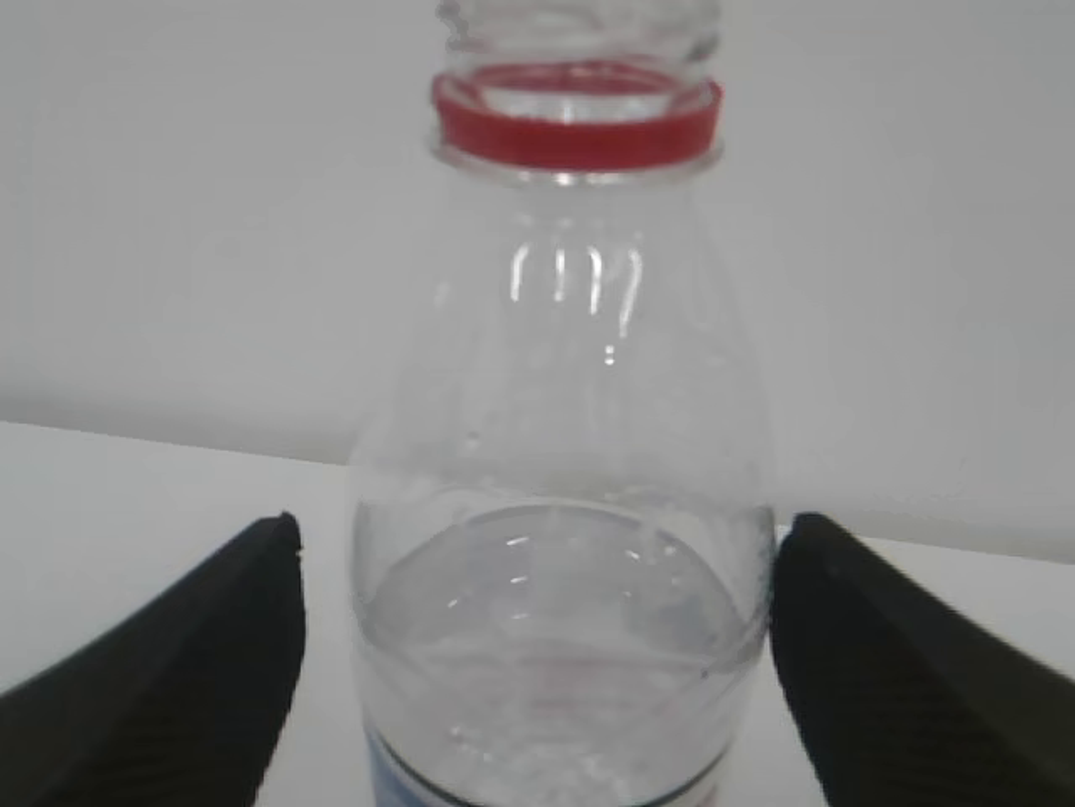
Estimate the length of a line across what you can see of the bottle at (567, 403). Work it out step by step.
Real size ≈ 18.0 cm
Endpoints: (378, 403), (765, 403)
Apparent size = 765 − 378 = 387 px
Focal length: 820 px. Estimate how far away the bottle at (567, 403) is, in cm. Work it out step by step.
Depth = focal length × real size / apparent size = 820 × 18.0 / 387 = 38.1 cm
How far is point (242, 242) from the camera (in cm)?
36.6
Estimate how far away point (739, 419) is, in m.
0.364
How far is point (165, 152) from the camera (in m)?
0.350
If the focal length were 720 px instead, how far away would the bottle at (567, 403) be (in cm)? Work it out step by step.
Depth = focal length × real size / apparent size = 720 × 18.0 / 387 = 33.5 cm
